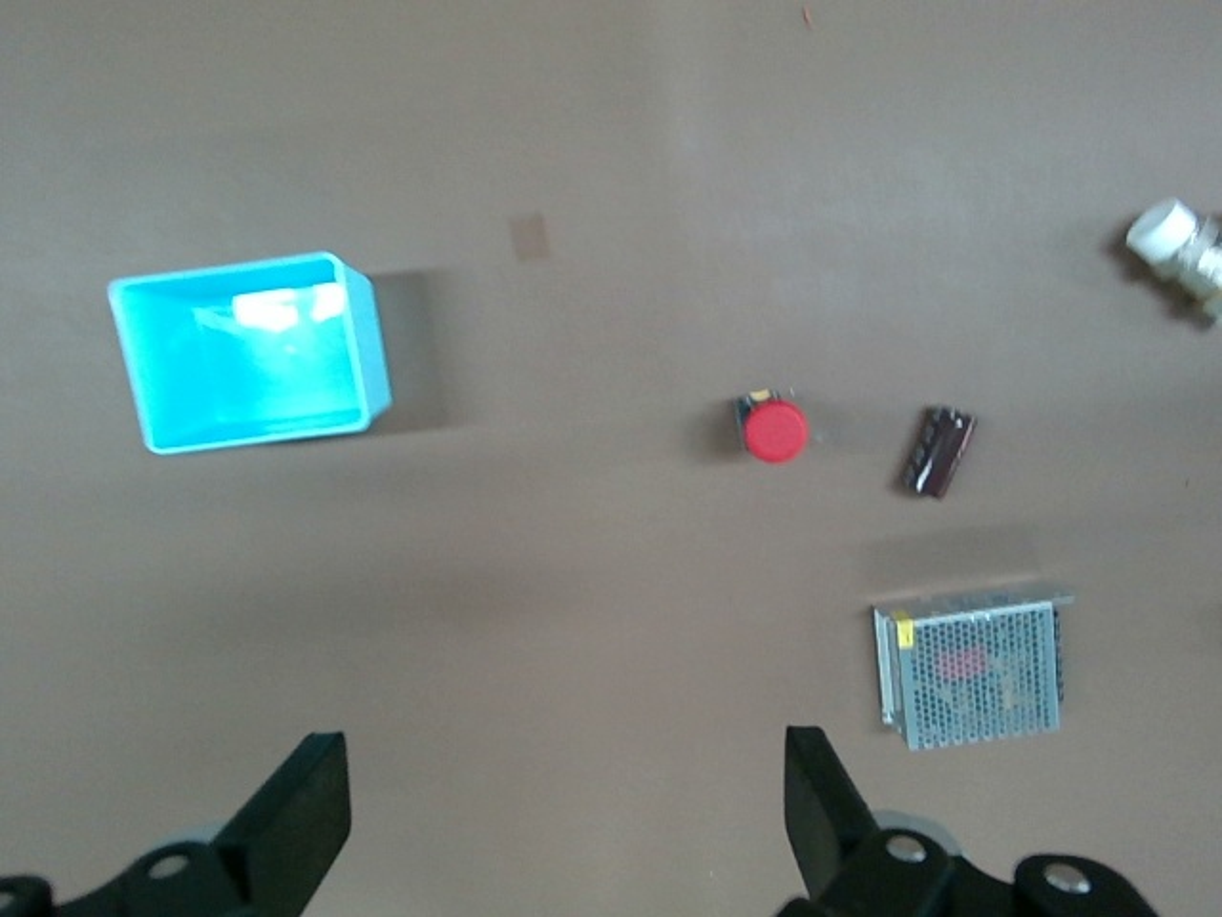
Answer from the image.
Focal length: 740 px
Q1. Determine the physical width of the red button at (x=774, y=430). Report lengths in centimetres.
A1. about 4 cm

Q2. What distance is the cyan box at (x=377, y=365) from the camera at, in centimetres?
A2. about 50 cm

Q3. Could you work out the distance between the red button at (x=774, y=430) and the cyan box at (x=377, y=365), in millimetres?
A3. about 264 mm

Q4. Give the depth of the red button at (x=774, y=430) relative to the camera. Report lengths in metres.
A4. about 0.45 m

